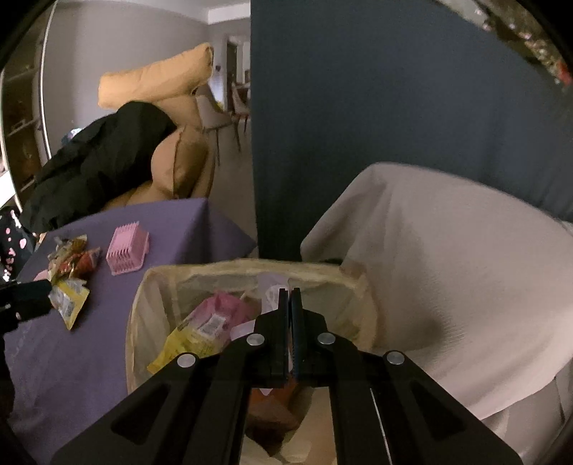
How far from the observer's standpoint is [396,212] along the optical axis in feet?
0.541

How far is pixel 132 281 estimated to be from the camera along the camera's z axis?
0.239 m

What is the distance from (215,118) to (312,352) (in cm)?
213.4

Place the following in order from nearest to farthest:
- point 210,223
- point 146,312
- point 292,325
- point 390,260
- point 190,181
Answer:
point 292,325
point 390,260
point 146,312
point 210,223
point 190,181

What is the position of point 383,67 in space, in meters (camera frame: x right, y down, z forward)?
(0.117, -0.212, 0.188)

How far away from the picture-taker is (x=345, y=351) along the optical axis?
0.071 meters

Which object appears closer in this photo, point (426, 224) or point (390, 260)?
point (426, 224)

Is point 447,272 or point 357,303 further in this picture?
point 357,303

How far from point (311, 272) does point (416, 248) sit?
138 mm

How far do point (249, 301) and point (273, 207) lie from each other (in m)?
0.159

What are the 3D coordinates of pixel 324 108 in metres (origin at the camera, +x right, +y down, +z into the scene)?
(0.047, -0.166, 0.239)

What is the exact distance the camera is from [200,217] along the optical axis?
0.368 metres

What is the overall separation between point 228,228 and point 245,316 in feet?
0.854

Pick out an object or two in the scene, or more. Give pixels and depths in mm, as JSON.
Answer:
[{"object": "white-draped chair", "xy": [448, 268], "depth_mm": 101}, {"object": "dark blue panel", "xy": [358, 107], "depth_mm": 230}, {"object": "cream bin", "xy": [143, 322], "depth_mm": 178}]

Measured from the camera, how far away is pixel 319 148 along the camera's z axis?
275mm

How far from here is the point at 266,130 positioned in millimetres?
270

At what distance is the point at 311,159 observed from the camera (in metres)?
0.287

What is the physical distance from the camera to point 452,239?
116 millimetres
